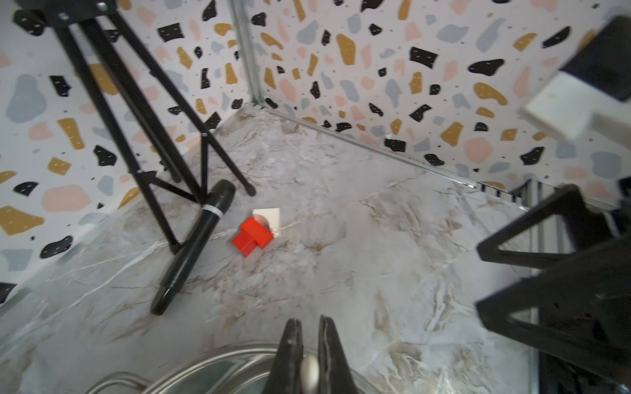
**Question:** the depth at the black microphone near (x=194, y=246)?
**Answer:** 37.0 centimetres

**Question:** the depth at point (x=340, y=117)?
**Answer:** 60.0 centimetres

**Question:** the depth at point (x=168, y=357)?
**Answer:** 30.8 centimetres

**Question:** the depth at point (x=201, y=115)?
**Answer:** 55.6 centimetres

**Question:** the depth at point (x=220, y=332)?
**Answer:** 32.4 centimetres

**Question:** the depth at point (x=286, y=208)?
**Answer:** 43.8 centimetres

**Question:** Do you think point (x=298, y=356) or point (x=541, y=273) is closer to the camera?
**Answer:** Point (x=298, y=356)

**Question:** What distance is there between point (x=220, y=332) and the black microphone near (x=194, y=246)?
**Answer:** 13.4 centimetres

